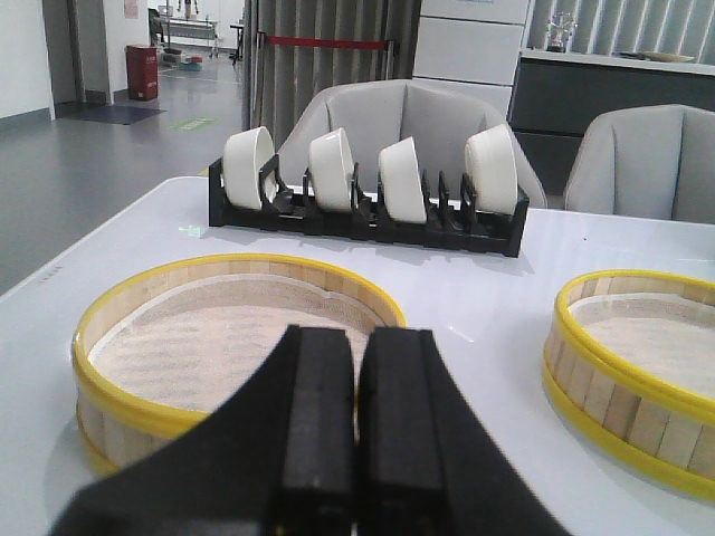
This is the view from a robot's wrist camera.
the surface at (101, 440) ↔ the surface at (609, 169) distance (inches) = 38.3
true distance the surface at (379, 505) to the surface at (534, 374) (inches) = 16.8
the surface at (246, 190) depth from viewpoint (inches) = 27.5
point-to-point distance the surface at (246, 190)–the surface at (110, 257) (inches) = 7.1
